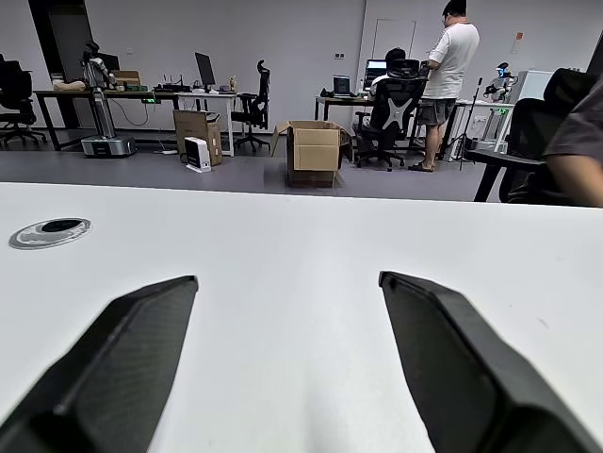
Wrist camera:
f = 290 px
Can you tell me which is farther away, the spot at pixel x=235, y=314 or the spot at pixel x=301, y=269? Return JSON.
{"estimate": "spot at pixel x=301, y=269"}
The spot at pixel x=525, y=309 is how far from the camera (inches)? Return JSON.
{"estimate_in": 8.4}
How far is the spot at pixel x=247, y=345 from me, looking through this camera (inches)? Return JSON.
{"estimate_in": 6.8}
the depth at the spot at pixel x=137, y=387 (inches)? Return JSON.
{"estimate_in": 2.5}
depth check: the spot at pixel x=137, y=325 vs the spot at pixel x=23, y=318, which is farther
Return JSON.
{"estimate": "spot at pixel x=23, y=318"}
